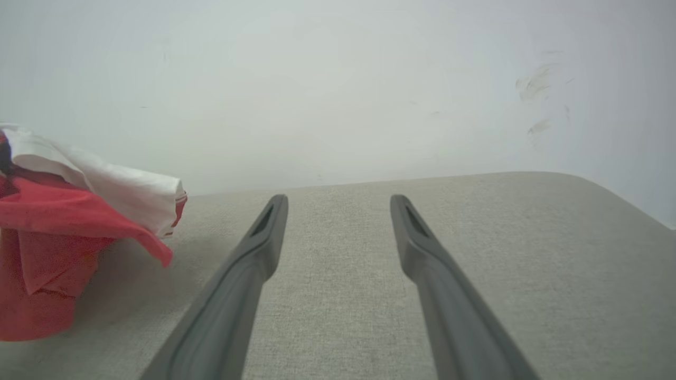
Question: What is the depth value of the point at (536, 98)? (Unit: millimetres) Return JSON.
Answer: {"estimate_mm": 505}

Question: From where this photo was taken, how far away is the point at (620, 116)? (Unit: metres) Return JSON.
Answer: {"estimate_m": 0.502}

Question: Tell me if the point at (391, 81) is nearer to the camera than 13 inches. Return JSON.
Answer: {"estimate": false}

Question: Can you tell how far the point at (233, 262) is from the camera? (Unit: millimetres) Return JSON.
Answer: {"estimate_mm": 75}

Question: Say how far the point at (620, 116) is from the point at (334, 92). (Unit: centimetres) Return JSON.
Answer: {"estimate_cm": 59.6}

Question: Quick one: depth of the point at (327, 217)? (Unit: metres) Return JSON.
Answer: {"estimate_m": 0.350}

